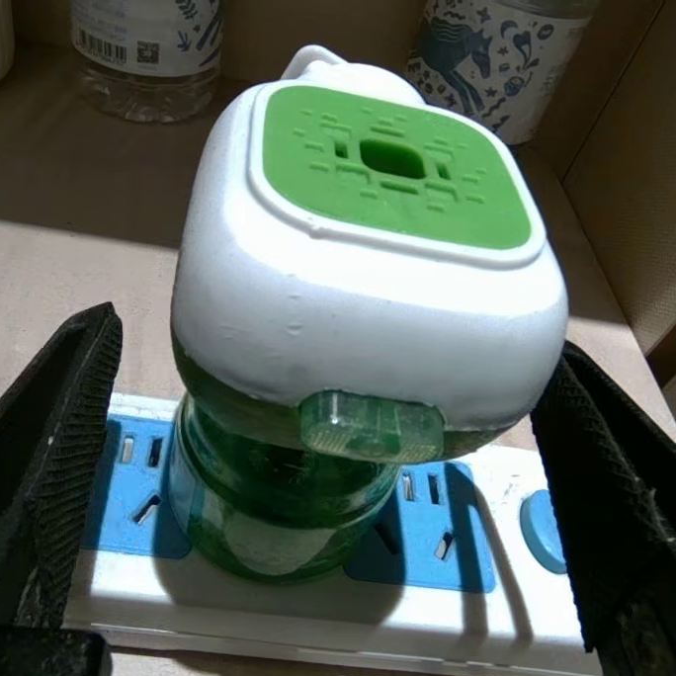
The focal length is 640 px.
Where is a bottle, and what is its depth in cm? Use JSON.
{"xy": [143, 41], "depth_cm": 25.9}
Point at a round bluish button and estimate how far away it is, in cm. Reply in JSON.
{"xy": [539, 527], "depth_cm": 14.3}
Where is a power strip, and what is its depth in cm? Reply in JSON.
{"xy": [447, 604], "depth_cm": 13.1}
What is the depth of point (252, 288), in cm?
6.9
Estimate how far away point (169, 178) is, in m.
0.263
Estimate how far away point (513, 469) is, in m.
0.157
